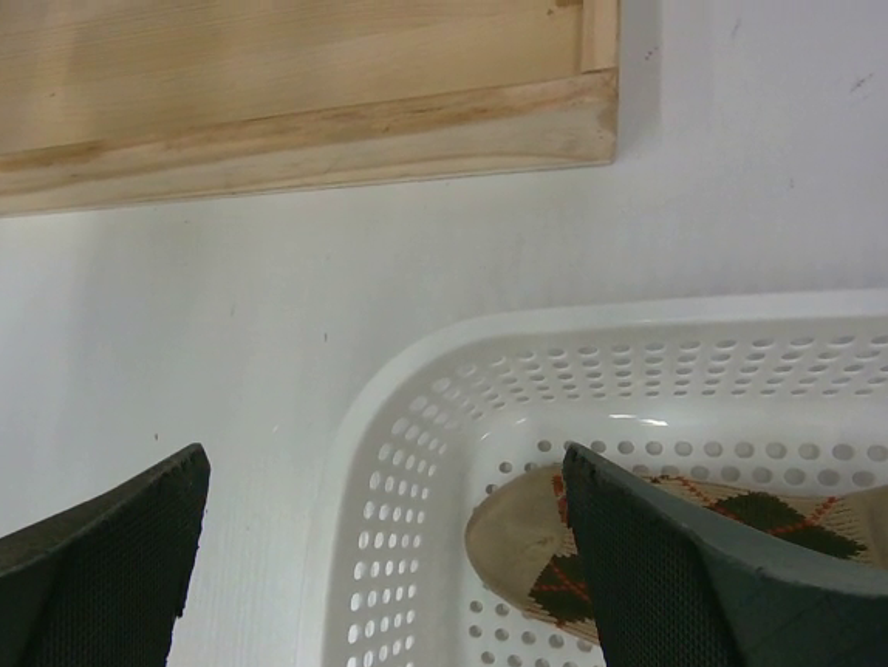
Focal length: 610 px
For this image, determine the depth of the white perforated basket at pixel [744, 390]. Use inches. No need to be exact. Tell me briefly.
Its depth is about 10 inches.
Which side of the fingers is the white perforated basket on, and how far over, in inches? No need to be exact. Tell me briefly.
6 inches to the right or so.
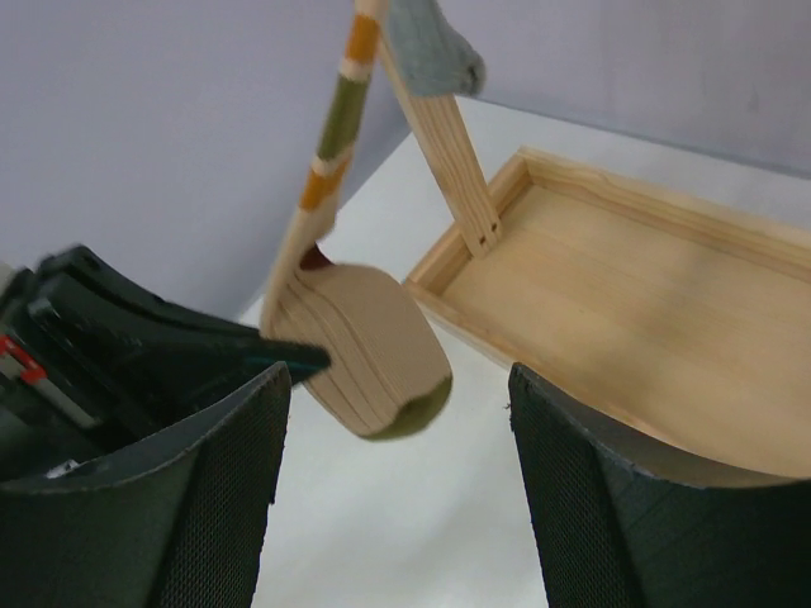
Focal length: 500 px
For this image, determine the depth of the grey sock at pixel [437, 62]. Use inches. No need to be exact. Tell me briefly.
Its depth is about 12 inches.
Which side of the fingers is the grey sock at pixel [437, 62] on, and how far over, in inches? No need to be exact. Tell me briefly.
1 inch to the right or so.
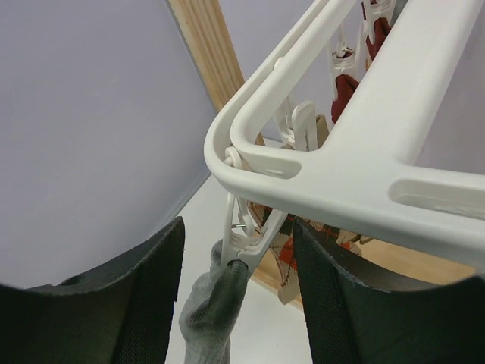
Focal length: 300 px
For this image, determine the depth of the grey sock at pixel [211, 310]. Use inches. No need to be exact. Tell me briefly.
Its depth is about 6 inches.
